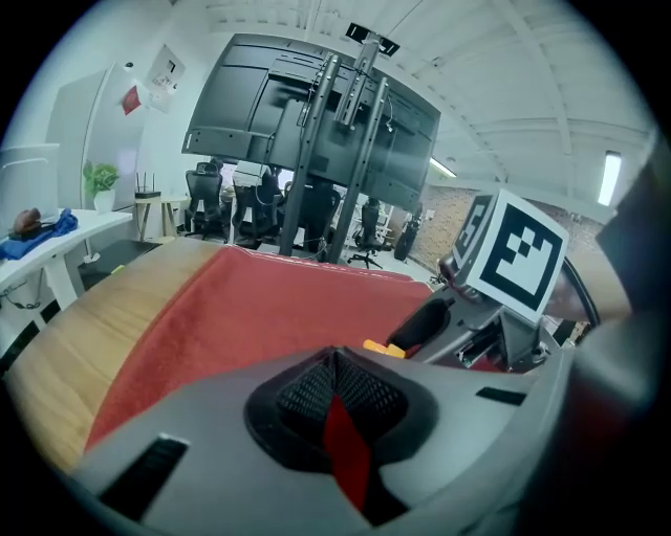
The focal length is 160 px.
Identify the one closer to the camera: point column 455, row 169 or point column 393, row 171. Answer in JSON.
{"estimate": "point column 393, row 171"}
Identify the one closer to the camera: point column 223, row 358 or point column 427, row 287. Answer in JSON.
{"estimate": "point column 223, row 358"}
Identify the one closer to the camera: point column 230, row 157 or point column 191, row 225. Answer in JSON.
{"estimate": "point column 230, row 157"}
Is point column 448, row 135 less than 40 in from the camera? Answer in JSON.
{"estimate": false}
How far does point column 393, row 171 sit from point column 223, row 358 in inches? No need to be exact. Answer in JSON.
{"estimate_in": 36}
